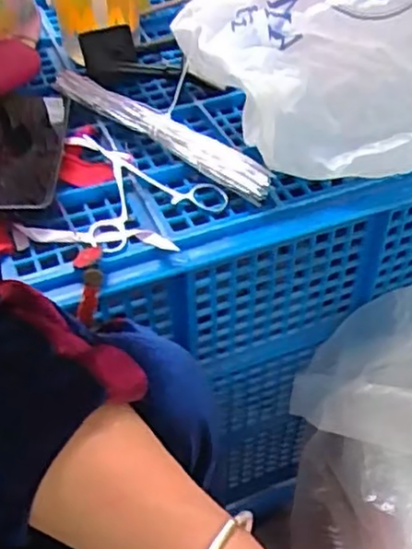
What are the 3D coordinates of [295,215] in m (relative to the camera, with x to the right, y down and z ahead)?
(0.069, -0.046, 0.516)

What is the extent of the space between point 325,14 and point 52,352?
32.8cm

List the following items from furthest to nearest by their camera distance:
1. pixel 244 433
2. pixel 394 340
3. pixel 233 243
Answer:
1. pixel 244 433
2. pixel 394 340
3. pixel 233 243

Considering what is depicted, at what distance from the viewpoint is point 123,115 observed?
585mm

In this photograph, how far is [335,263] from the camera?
0.573 metres

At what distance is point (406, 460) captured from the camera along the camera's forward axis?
0.543m

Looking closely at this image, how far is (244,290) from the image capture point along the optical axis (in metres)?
0.547

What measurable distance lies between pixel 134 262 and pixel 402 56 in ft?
0.847

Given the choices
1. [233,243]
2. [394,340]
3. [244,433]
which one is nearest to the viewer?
[233,243]

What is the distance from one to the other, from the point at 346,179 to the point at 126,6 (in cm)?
28.3

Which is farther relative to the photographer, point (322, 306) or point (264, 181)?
point (322, 306)

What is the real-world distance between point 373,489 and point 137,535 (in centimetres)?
30.3

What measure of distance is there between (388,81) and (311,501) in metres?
0.354

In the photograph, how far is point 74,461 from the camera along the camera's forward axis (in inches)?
12.03

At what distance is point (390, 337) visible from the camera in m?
0.552

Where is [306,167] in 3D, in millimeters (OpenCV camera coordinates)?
(80, -85, 529)

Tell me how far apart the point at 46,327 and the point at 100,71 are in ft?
1.292

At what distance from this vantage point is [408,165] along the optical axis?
1.714ft

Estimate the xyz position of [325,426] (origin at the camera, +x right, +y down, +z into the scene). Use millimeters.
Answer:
(100, 126, 543)

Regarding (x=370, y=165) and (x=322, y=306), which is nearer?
(x=370, y=165)

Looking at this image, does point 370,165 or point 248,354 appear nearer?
point 370,165

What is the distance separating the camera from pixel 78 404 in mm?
332

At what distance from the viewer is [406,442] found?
1.756 feet
